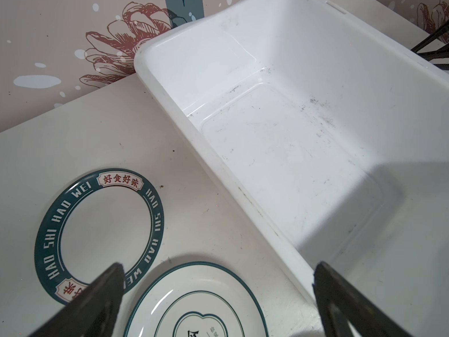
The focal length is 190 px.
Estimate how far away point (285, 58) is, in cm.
39.8
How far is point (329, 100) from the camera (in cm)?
37.4
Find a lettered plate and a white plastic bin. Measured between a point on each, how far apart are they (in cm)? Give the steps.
Lettered plate: at (197, 301), depth: about 26.6 cm
White plastic bin: at (345, 141), depth: about 37.2 cm
Difference across the image: about 34.6 cm
Depth difference = 37.2 - 26.6 = 10.6 cm
Distance = sqrt(difference across the image^2 + depth difference^2) = sqrt(34.6^2 + 10.6^2) = 36.2 cm
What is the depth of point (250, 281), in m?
0.279
